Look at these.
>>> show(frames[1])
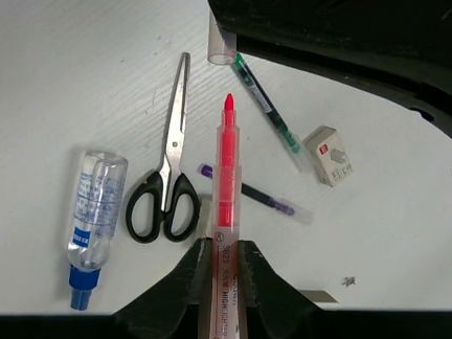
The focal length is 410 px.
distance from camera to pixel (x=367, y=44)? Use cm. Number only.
12.0
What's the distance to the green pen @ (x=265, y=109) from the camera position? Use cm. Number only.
36.0
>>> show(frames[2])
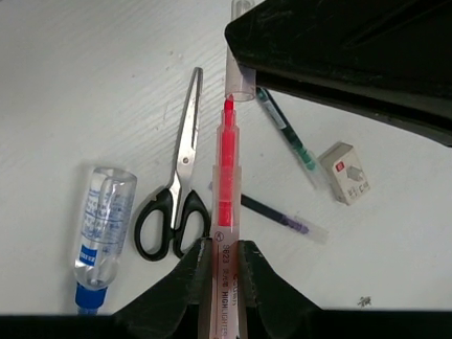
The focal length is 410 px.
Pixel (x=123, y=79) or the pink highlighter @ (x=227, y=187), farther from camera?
pixel (x=123, y=79)
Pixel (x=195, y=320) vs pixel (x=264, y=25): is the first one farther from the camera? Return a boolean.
False
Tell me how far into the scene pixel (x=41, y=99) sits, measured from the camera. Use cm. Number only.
27.5
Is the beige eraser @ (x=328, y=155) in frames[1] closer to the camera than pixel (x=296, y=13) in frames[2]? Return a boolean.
False
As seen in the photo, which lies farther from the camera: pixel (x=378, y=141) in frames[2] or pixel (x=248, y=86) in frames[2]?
pixel (x=378, y=141) in frames[2]
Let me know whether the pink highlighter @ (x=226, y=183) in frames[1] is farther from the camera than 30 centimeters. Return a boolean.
False
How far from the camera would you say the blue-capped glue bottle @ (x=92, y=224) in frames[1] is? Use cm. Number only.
29.6
